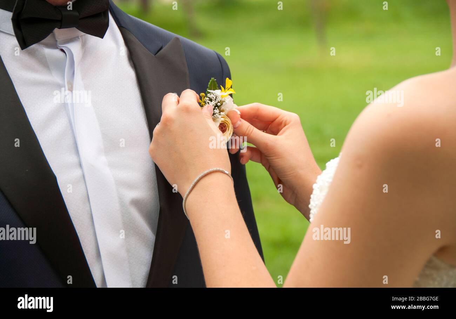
Which is closer: the tuxedo lapel at [152, 94], pixel [450, 159]? Pixel [450, 159]
How much farther from the camera is pixel [47, 273] than pixel [407, 197] (millimeters)? No need to be exact. Say it as you would aloud. One hundred thirty-two millimetres
Depth estimate for the rhinestone bracelet, please. Report lengths in millimeters. No need to be exact. Say it as you would aloud. Eight hundred forty-three millimetres
Quick check: how far is the tuxedo lapel at [152, 94] from the rhinestone bracelet at [198, 180] (millimeters)? No need to be exact. Say it as you would aloud. One hundred forty-one millimetres
From where this photo was taken, how far away is pixel [118, 101] (millimeters)? No need to be exact. Say it as you would aloud. Nine hundred eighteen millimetres
Taking depth into account, what's the distance between pixel [450, 159] and pixel [118, 101] (millimeters)? No need to be exact. Say it as you would aloud. Four hundred ten millimetres
